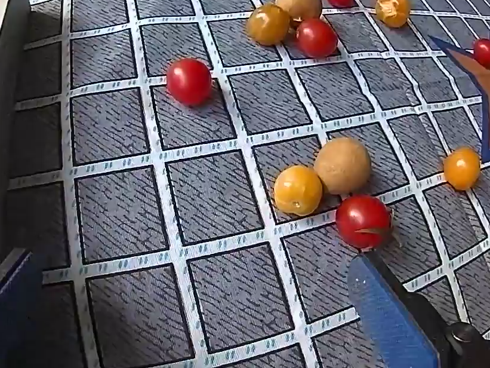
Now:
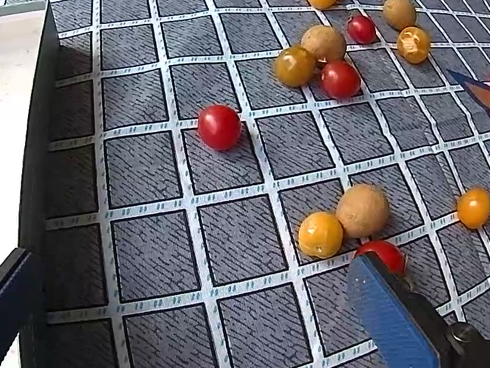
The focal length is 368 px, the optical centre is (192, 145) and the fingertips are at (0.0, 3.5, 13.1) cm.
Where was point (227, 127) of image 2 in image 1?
[197, 81]
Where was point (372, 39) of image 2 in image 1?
[349, 3]
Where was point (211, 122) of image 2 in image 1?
[180, 75]
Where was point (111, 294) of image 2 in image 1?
[74, 255]
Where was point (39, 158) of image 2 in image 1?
[2, 118]
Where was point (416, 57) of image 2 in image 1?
[395, 21]
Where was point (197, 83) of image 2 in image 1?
[167, 42]
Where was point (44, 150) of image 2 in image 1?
[8, 110]
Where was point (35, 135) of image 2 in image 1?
out of view
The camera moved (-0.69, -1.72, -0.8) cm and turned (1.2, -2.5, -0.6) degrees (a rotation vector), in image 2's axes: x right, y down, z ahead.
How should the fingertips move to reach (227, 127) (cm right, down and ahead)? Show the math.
Same point in image 1: (197, 81)
Lens distortion: small
Corrected for the turn = (197, 81) rotated by (-1.2, 2.5, 0.6) degrees = (214, 89)
Parallax in y = 89 − 127 = -38 px
Pixels from centre = 89 − 145 = -56 px
Depth = (focal length × move down − pixels from centre × move ahead) ÷ parallax = (368 × (-1.72) − (-56) × (-0.8)) ÷ (-38) = (-632.96 − 44.8) ÷ (-38) = -677.76 ÷ (-38) = 17.8 cm
Right of the camera = (x − centre x) × depth ÷ focal length = (227 − 192) × 17.8 ÷ 368 = 1.7 cm
Down from the camera = (y − centre y) × depth ÷ focal length = (127 − 145) × 17.8 ÷ 368 = -0.9 cm
Offset = (right, down, depth) − fingertips = (1.7, -0.9, 17.8) − (0.0, 3.5, 13.1) = (1.7, -4.4, 4.7) cm
Would closing now pinch that exact spot? no
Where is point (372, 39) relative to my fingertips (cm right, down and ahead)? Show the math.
Same point in image 1: (349, 3)
Lens distortion: too large to triangulate
Depth ≈ 22.4 cm
Right of the camera ≈ 12.3 cm
Down from the camera ≈ -7.3 cm
Offset = (right, down, depth) − fingertips = (12.3, -7.3, 22.4) − (0.0, 3.5, 13.1) = (12.3, -10.8, 9.3) cm
Would closing now pinch that exact spot? no
